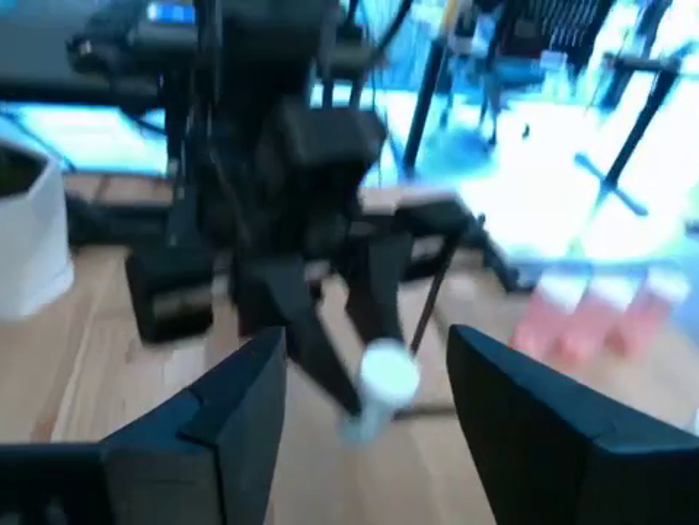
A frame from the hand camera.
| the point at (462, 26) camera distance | 217.9 centimeters |
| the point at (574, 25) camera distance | 208.1 centimeters |
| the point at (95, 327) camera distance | 46.8 centimeters |
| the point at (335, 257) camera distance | 25.2 centimeters |
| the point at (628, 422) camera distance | 6.4 centimeters |
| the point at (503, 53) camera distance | 211.3 centimeters |
